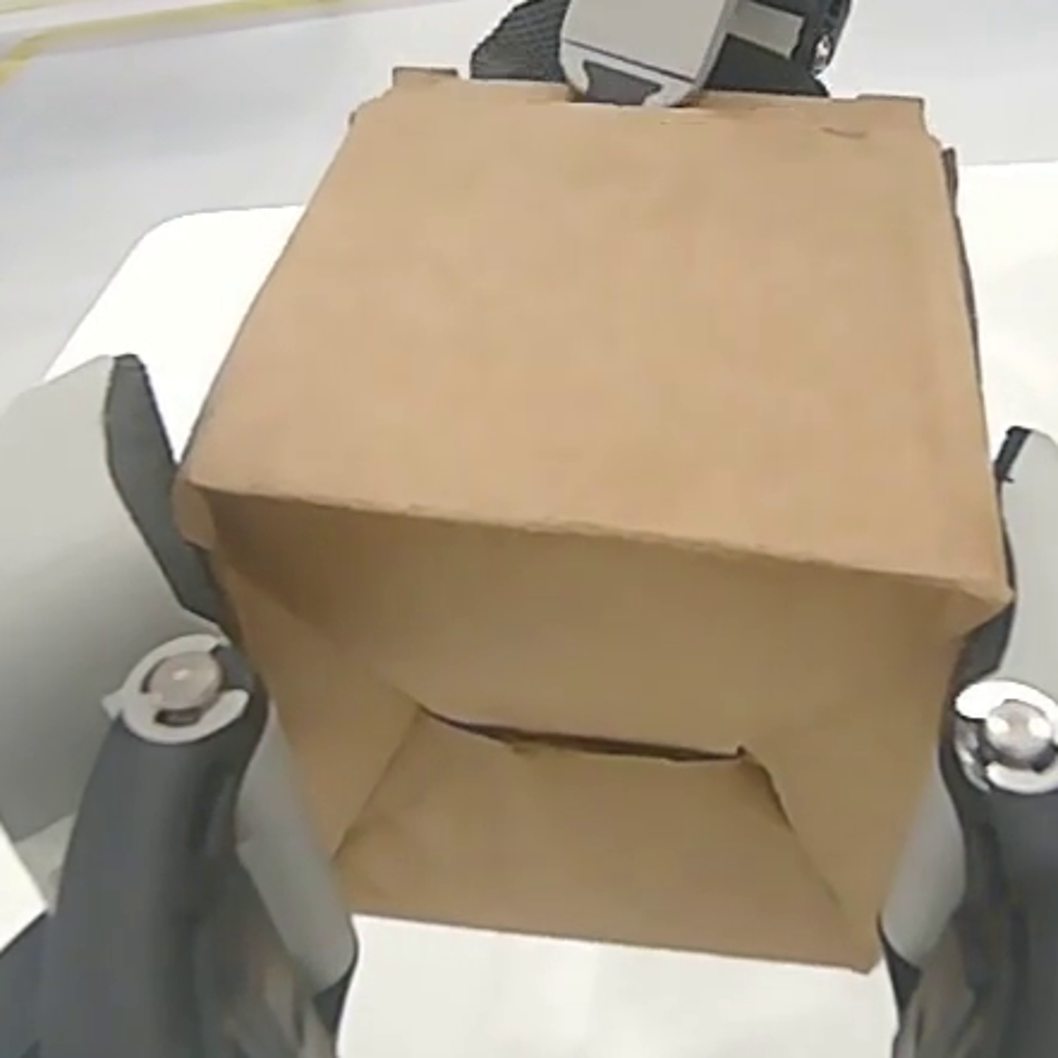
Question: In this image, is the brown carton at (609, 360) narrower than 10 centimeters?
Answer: Yes

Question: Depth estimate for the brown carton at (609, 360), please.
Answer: 4.8 inches

